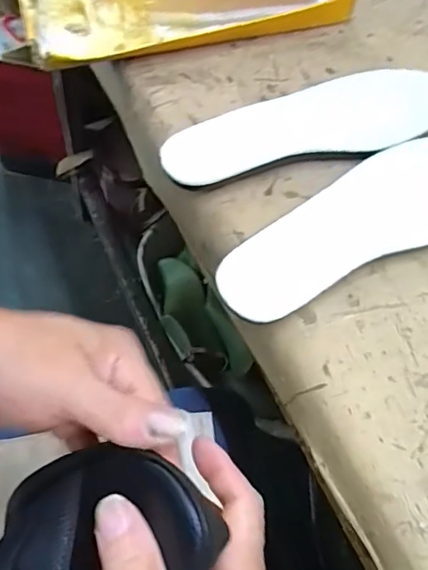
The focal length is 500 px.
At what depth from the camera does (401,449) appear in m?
0.318

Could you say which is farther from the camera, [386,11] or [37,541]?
[386,11]

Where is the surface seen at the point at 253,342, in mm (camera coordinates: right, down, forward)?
(30, 44, 381)

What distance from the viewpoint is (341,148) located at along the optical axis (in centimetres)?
41.0

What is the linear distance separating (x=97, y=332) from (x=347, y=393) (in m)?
0.176

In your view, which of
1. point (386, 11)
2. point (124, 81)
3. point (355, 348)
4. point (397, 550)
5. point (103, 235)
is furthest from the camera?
point (103, 235)

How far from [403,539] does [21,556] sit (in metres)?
0.214

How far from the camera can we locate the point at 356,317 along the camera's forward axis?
0.360 metres

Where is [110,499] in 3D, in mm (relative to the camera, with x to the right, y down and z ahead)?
(-46, 96, 217)

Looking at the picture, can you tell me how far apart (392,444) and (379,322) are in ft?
0.277

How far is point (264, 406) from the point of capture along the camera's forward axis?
34.61 inches

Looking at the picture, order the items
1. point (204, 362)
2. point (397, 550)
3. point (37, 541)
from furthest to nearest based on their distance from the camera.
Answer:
1. point (204, 362)
2. point (397, 550)
3. point (37, 541)

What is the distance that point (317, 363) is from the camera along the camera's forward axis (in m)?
0.342

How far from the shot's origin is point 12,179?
1.268 metres

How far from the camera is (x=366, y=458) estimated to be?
12.40 inches

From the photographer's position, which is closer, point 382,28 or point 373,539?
point 373,539

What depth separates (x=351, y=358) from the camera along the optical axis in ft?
1.133

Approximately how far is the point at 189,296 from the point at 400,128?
0.586 m

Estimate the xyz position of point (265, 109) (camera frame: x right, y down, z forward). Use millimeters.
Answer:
(43, -148, 429)

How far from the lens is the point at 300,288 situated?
0.350 metres

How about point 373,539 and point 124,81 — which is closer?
point 373,539

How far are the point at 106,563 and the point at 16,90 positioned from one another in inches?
41.88

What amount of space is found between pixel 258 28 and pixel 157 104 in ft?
0.410
